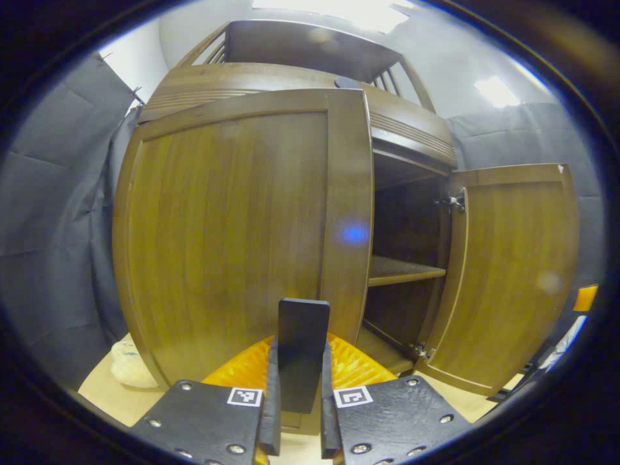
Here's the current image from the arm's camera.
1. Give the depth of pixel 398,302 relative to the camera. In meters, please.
0.517 meters
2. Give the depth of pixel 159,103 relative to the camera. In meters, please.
0.178 meters
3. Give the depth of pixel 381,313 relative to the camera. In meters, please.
0.581 meters
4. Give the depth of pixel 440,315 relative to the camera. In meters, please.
0.366 meters
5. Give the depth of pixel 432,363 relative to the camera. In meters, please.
0.345 meters
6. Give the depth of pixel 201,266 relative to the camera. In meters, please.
0.150 meters
